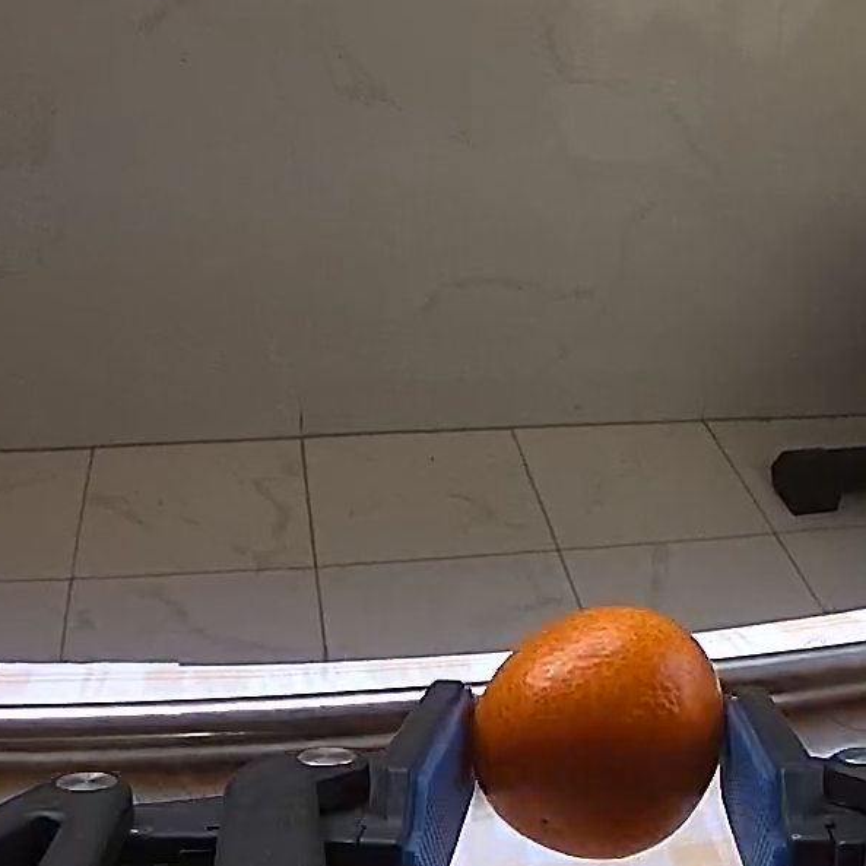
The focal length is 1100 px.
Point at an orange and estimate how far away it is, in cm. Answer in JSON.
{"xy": [599, 725], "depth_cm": 13.5}
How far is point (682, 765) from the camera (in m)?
0.136
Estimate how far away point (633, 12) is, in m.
1.284
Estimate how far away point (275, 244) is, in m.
1.328
